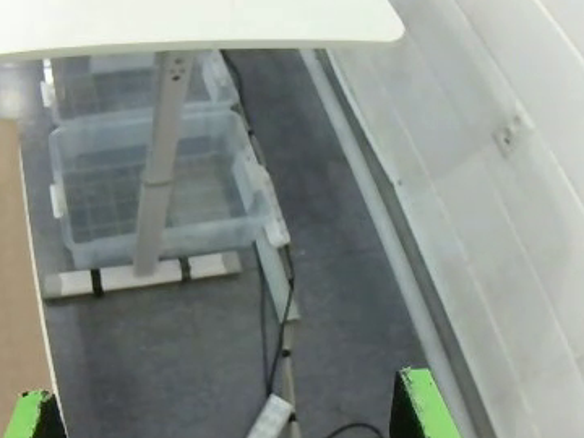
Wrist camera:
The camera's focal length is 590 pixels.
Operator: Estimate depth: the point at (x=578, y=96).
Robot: ~106.2 centimetres
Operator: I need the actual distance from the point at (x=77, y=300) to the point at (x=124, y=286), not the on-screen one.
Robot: ~12.4 centimetres
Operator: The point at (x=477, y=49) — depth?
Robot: ~131.6 centimetres
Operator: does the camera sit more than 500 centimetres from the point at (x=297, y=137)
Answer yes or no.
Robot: no
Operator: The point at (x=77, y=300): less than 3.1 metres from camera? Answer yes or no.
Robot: yes
